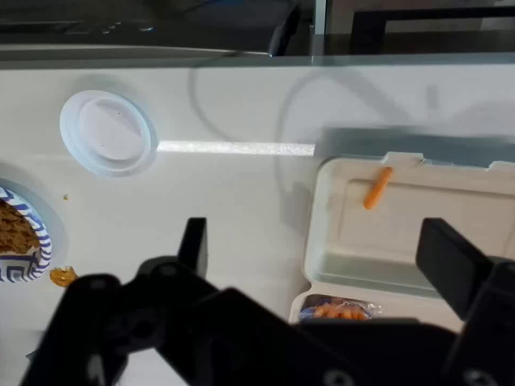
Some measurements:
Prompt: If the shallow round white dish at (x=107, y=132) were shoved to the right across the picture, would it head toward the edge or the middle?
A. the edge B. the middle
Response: B.

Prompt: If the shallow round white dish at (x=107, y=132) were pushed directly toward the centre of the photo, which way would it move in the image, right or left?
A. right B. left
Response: A.

